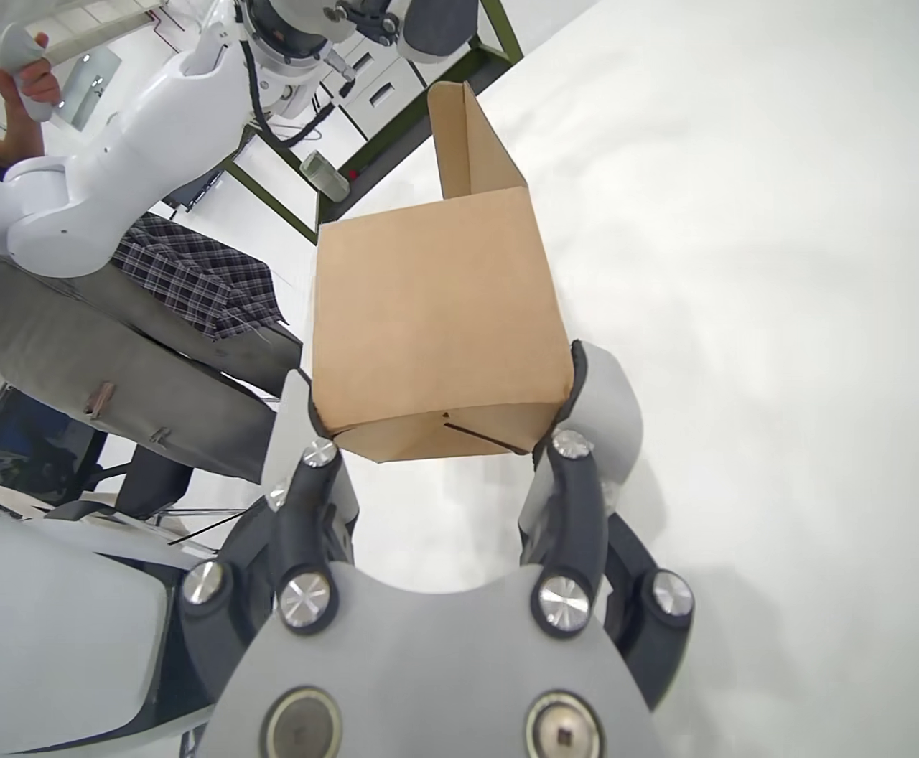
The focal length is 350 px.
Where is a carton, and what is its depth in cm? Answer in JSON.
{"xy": [434, 324], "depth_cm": 9.6}
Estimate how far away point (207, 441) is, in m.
0.674
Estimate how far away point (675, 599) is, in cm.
6.4
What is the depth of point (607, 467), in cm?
8.1
